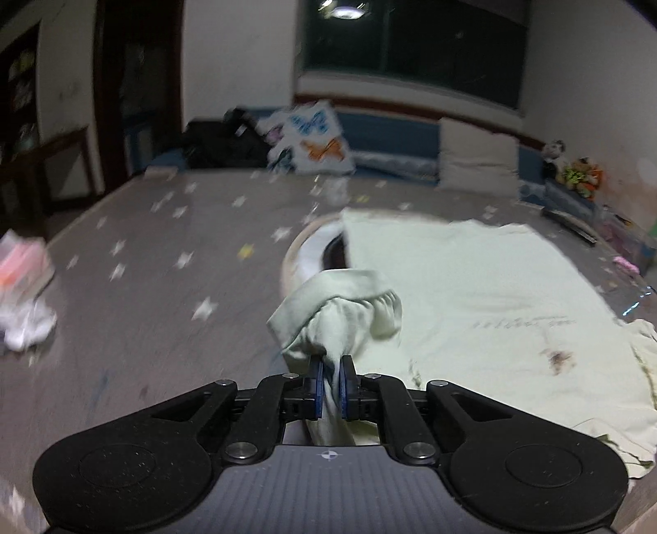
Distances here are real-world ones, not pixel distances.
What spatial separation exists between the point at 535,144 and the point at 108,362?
2.921 meters

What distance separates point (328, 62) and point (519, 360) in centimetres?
286.1

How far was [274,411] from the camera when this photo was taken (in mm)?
77

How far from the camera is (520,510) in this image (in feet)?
0.114

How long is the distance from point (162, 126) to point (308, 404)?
3.898m

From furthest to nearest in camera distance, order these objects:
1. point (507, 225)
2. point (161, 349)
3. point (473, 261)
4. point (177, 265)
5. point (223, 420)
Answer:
point (507, 225), point (473, 261), point (177, 265), point (161, 349), point (223, 420)

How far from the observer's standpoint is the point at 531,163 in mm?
1757

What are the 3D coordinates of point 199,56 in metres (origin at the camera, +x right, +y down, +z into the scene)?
(-0.927, -1.618, 1.523)

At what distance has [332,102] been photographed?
77.30 inches

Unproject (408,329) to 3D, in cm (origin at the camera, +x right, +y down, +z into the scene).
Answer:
(7.1, 3.9, 27.4)

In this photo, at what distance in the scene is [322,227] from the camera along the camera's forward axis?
17.12 inches

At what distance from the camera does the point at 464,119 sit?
222.0 cm

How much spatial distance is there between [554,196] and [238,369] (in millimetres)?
2323

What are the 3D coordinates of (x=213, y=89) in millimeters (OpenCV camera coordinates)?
(-833, -1393, 1694)

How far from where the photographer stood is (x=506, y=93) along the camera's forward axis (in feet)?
7.206

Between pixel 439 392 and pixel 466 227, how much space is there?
43.6cm

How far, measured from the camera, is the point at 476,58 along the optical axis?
203.6 cm

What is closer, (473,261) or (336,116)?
(473,261)

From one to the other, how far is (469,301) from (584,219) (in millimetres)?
1845

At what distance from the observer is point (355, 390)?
0.102 metres

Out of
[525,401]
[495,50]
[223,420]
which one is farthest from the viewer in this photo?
[495,50]

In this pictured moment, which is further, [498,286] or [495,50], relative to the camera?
[495,50]

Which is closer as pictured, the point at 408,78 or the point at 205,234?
the point at 205,234
